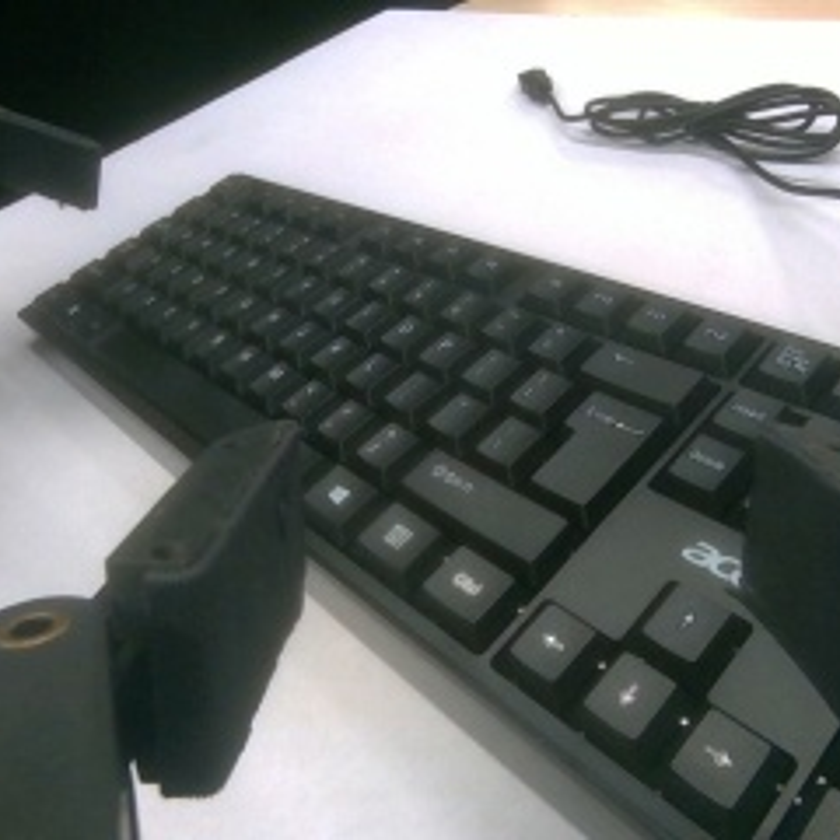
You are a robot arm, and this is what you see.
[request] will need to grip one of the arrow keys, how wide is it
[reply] My estimate is 0.015 meters.
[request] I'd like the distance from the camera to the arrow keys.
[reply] Looks like 0.147 meters.
